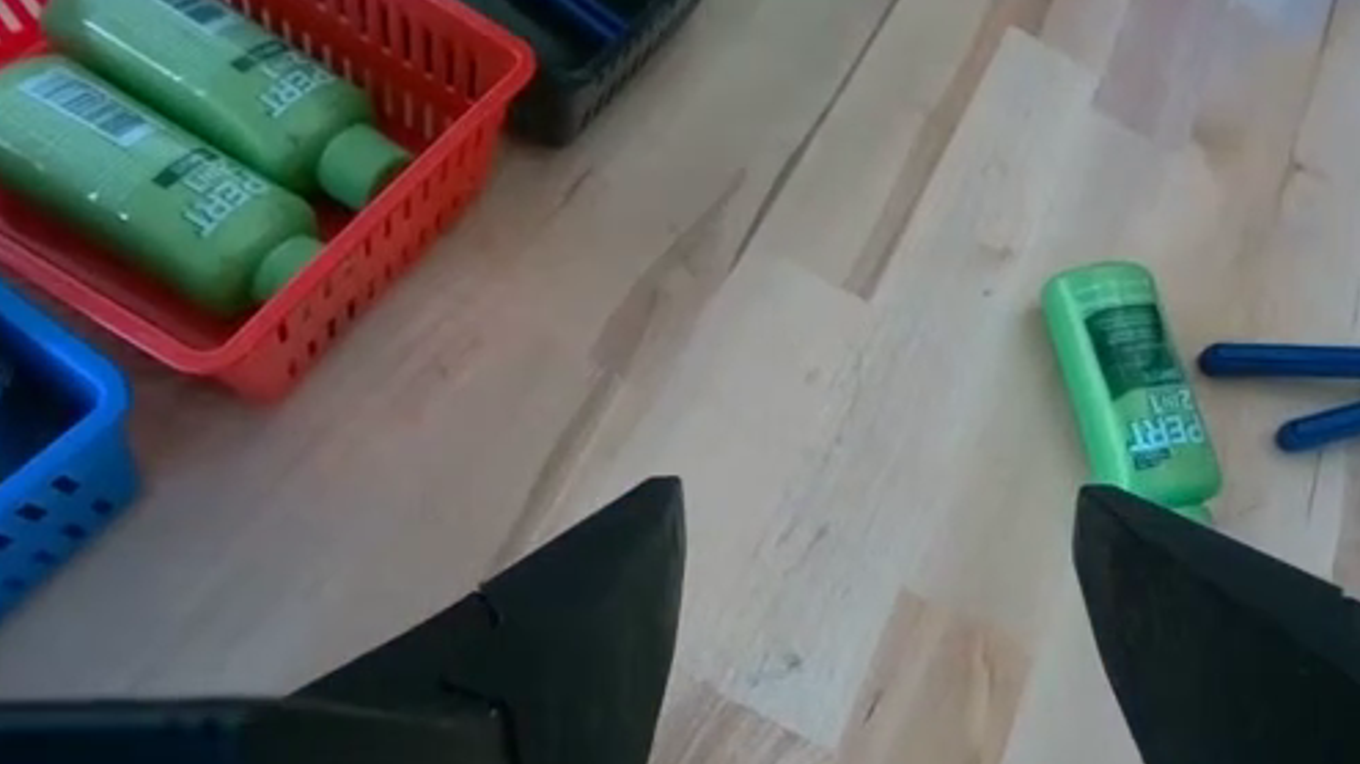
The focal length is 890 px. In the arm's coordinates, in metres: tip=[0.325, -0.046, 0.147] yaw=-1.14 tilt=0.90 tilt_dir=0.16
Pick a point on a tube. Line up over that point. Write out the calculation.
Tube: at (1133, 388)
Spot straight below the gripper: (662, 702)
Error right in the image: about 0.133 m
Error up in the image: about 0.091 m
Image right, in the arm's axes = (cos(yaw), sin(yaw)) = (cos(-1.14), sin(-1.14)) = (0.418, -0.909)
Image up, in the arm's axes = (-sin(yaw), cos(yaw)) = (0.909, 0.418)
Move = error right * image right + error up * image up = 0.133 * (0.418, -0.909) + 0.091 * (0.909, 0.418) = (0.138, -0.083) m
New position = tip + move = (0.325, -0.046) + (0.138, -0.083) = (0.463, -0.129) m
Distance to move = sqrt(0.138^2 + (-0.083)^2) = 0.161 m
Lined up before the move (within 0.02 m)? 0.161 >= 0.02, so no
